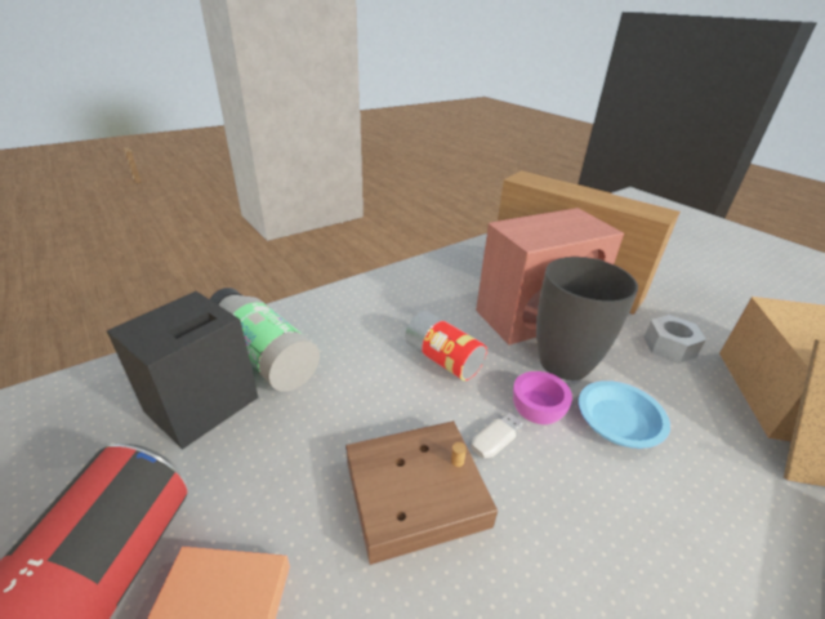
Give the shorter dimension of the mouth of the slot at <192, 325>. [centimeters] 1.1 centimeters
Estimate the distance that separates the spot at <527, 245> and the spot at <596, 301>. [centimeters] 7.4 centimeters
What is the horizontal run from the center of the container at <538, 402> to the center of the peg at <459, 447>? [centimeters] 9.3 centimeters
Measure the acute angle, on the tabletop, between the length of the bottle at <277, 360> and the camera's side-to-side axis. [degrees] 45 degrees
